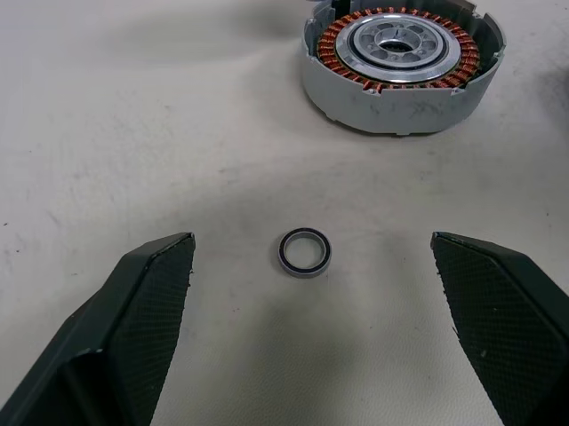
Which is the far one, the housing at x=401, y=61 or pixel x=233, y=354? Return JSON. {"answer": "housing at x=401, y=61"}
Where along the depth axis is pixel x=189, y=121, counting from the camera, in meters? Return JSON. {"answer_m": 0.180}
Okay, how far behind pixel x=376, y=272 does pixel x=531, y=174 sit, in meters? Return JSON. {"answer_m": 0.020}
If I drew a straight line from the housing at x=401, y=61 to pixel x=233, y=354, how long would it be, in meters? Return JSON. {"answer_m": 0.144}
What distance is pixel x=76, y=169 from the camera at, in meters? Return JSON. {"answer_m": 0.166}
In this picture, how far from the camera is pixel x=34, y=268, in meters? Return JSON. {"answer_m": 0.137}
Pixel x=310, y=303 — depth, in meters? Return JSON. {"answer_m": 0.124}
If I drew a straight line from pixel x=189, y=121 to pixel x=76, y=169, how long would it be, in meters? Return JSON. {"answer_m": 0.059}
